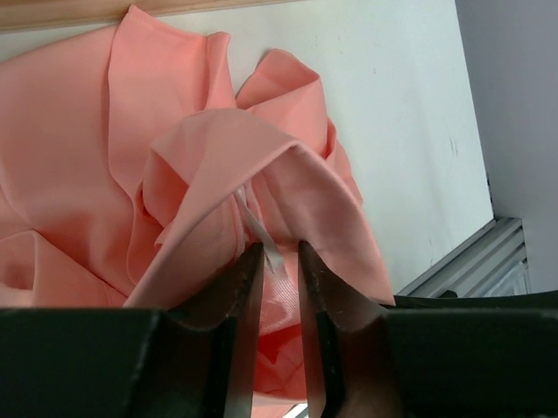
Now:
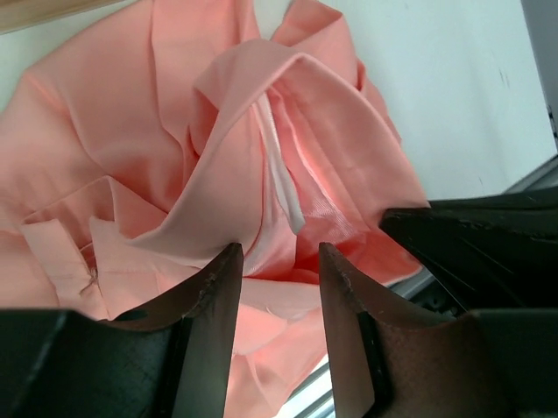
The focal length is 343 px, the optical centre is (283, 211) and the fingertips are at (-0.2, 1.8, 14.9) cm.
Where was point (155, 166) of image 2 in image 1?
[97, 223]
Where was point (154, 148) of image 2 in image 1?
[98, 202]
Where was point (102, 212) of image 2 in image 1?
[18, 275]
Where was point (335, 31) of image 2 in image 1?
[311, 94]
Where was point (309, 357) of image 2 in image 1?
out of view
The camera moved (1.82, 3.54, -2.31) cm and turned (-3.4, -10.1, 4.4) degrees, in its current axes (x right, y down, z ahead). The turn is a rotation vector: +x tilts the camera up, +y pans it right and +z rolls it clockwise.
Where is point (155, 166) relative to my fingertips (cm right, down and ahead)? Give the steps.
Match in image 1: (97, 223)
Lens distortion: small
Corrected for the turn = (97, 223) rotated by (3.4, 10.1, -4.4) degrees = (170, 213)
Parallax in y = 213 − 166 = 47 px
Pixels from centre = 213 − 211 = 2 px
Depth = (focal length × move down − pixels from centre × move ahead) / parallax = (343 × 3.54 − 2 × (-2.31)) / 47 = (1214.22 − (-4.62)) / 47 = 1218.84 / 47 = 25.9 cm
Right of the camera = (x − centre x) × depth / focal length = (155 − 283) × 25.9 / 343 = -9.7 cm
Down from the camera = (y − centre y) × depth / focal length = (166 − 211) × 25.9 / 343 = -3.4 cm
From the fingertips = (right, down, depth) − fingertips = (-9.7, -3.4, 25.9) − (-0.2, 1.8, 14.9) = (-9.5, -5.2, 11.0) cm
Between the fingers? no
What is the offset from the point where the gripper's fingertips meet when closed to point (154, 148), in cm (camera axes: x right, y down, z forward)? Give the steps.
Match in image 1: (98, 202)
Lens distortion: small
Corrected for the turn = (98, 202) rotated by (3.4, 10.1, -4.4) degrees = (169, 194)
Parallax in y = 194 − 148 = 46 px
Pixels from centre = 194 − 211 = -17 px
Depth = (focal length × move down − pixels from centre × move ahead) / parallax = (343 × 3.54 − (-17) × (-2.31)) / 46 = (1214.22 − 39.27) / 46 = 1174.95 / 46 = 25.5 cm
Right of the camera = (x − centre x) × depth / focal length = (154 − 283) × 25.5 / 343 = -9.6 cm
Down from the camera = (y − centre y) × depth / focal length = (148 − 211) × 25.5 / 343 = -4.7 cm
From the fingertips = (right, down, depth) − fingertips = (-9.6, -4.7, 25.5) − (-0.2, 1.8, 14.9) = (-9.4, -6.5, 10.6) cm
Between the fingers? no
